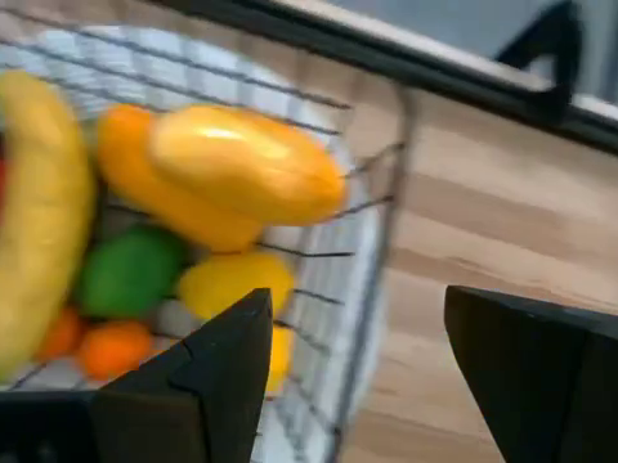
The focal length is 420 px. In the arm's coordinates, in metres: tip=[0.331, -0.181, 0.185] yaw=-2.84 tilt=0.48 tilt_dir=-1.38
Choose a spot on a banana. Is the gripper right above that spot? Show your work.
Banana: at (35, 248)
Going straight down, the gripper lands at: (321, 289)
Error right in the image: about -0.154 m
Error up in the image: about 0.022 m
Image right, in the arm's axes = (cos(yaw), sin(yaw)) = (cos(-2.84), sin(-2.84)) = (-0.955, -0.297)
Image up, in the arm's axes = (-sin(yaw), cos(yaw)) = (0.297, -0.955)
Move = error right * image right + error up * image up = -0.154 * (-0.955, -0.297) + 0.022 * (0.297, -0.955) = (0.154, 0.025) m
New position = tip + move = (0.331, -0.181) + (0.154, 0.025) = (0.485, -0.156) m
Distance to move = sqrt(0.154^2 + 0.025^2) = 0.156 m
Lined up (within 0.02 m)? 0.156 >= 0.02, so no
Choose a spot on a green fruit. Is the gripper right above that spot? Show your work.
Green fruit: at (131, 268)
Going straight down, the gripper lands at: (321, 289)
Error right in the image: about -0.114 m
Error up in the image: about 0.013 m
Image right, in the arm's axes = (cos(yaw), sin(yaw)) = (cos(-2.84), sin(-2.84)) = (-0.955, -0.297)
Image up, in the arm's axes = (-sin(yaw), cos(yaw)) = (0.297, -0.955)
Move = error right * image right + error up * image up = -0.114 * (-0.955, -0.297) + 0.013 * (0.297, -0.955) = (0.113, 0.021) m
New position = tip + move = (0.331, -0.181) + (0.113, 0.021) = (0.444, -0.160) m
Distance to move = sqrt(0.113^2 + 0.021^2) = 0.115 m
Lined up (within 0.02 m)? 0.115 >= 0.02, so no
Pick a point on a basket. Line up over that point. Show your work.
Basket: at (166, 62)
Going straight down, the gripper lands at: (321, 289)
Error right in the image: about -0.115 m
Error up in the image: about 0.166 m
Image right, in the arm's axes = (cos(yaw), sin(yaw)) = (cos(-2.84), sin(-2.84)) = (-0.955, -0.297)
Image up, in the arm's axes = (-sin(yaw), cos(yaw)) = (0.297, -0.955)
Move = error right * image right + error up * image up = -0.115 * (-0.955, -0.297) + 0.166 * (0.297, -0.955) = (0.159, -0.124) m
New position = tip + move = (0.331, -0.181) + (0.159, -0.124) = (0.490, -0.305) m
Distance to move = sqrt(0.159^2 + (-0.124)^2) = 0.202 m
Lined up to begin with (within 0.02 m)? 0.202 >= 0.02, so no
